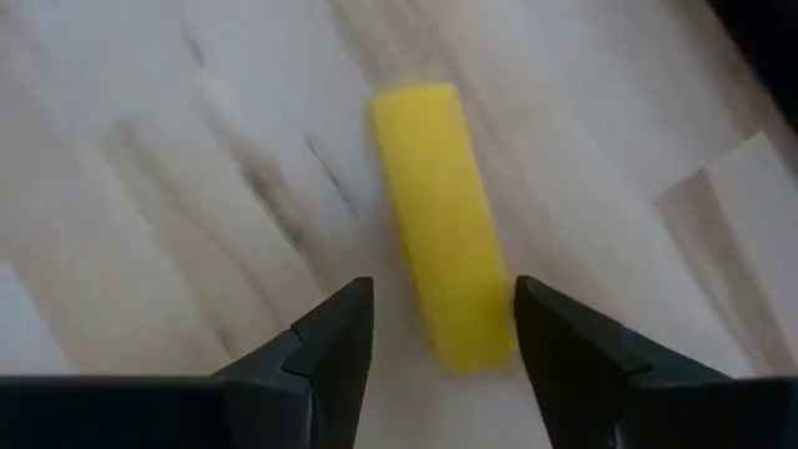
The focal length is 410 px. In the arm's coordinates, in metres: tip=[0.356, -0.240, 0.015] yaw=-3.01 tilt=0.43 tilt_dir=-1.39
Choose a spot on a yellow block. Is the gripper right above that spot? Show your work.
Yellow block: pixel (458, 267)
Spot straight below the gripper: (443, 294)
Offset right in the picture ≈ 0.004 m
Offset up in the picture ≈ 0.008 m
Picture right, in the arm's axes = (cos(yaw), sin(yaw)) = (cos(-3.01), sin(-3.01)) = (-0.991, -0.131)
Picture up, in the arm's axes = (-sin(yaw), cos(yaw)) = (0.131, -0.991)
Move = offset right · picture right + offset up · picture up = 0.004 · (-0.991, -0.131) + 0.008 · (0.131, -0.991) = (-0.003, -0.008) m
New position = tip + move = (0.356, -0.240) + (-0.003, -0.008) = (0.353, -0.248) m
Distance to move = √((-0.003)² + (-0.008)²) = 0.009 m
Lined up (within 0.02 m)? 0.009 < 0.02, so yes
